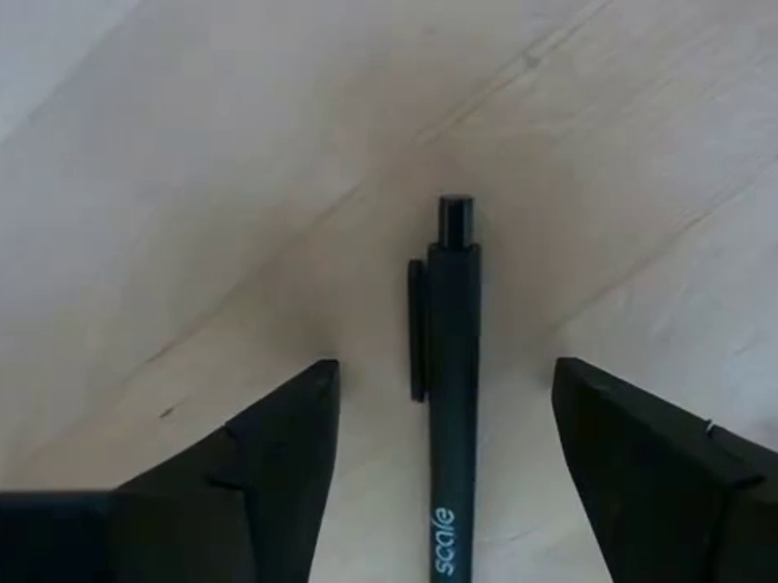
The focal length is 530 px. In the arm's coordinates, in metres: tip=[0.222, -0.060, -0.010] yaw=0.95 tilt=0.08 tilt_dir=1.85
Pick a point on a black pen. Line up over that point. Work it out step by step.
Black pen: at (444, 280)
Where the gripper would land: (444, 388)
Gap right in the image ≈ -0.001 m
Gap up in the image ≈ 0.024 m
Image right, in the arm's axes = (cos(yaw), sin(yaw)) = (cos(0.95), sin(0.95)) = (0.582, 0.813)
Image up, in the arm's axes = (-sin(yaw), cos(yaw)) = (-0.813, 0.582)
Move = gap right · image right + gap up · image up = -0.001 · (0.582, 0.813) + 0.024 · (-0.813, 0.582) = (-0.020, 0.013) m
Goal = tip + move = (0.222, -0.060) + (-0.020, 0.013) = (0.202, -0.047) m
Length of the move = √((-0.020)² + 0.013²) = 0.024 m
Lined up already (within 0.02 m)? 0.024 ≥ 0.02, so no
